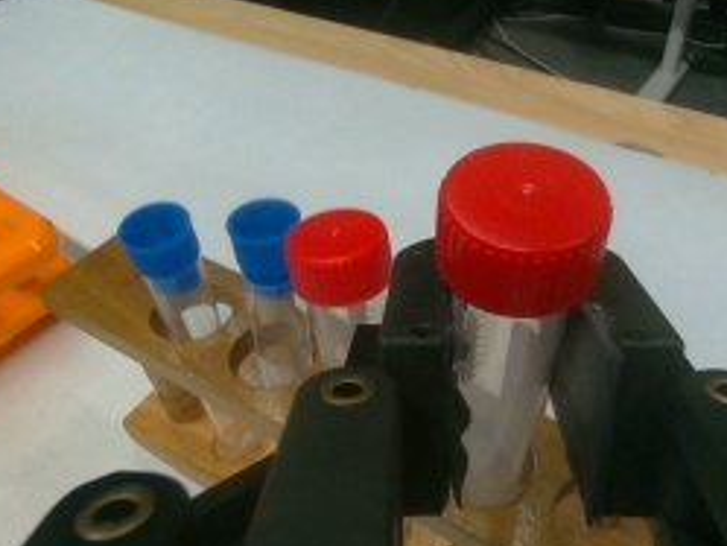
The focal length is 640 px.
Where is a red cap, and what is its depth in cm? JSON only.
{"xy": [524, 205], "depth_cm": 7.6}
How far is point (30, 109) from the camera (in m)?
0.420
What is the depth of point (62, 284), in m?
0.182
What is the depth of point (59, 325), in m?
0.283
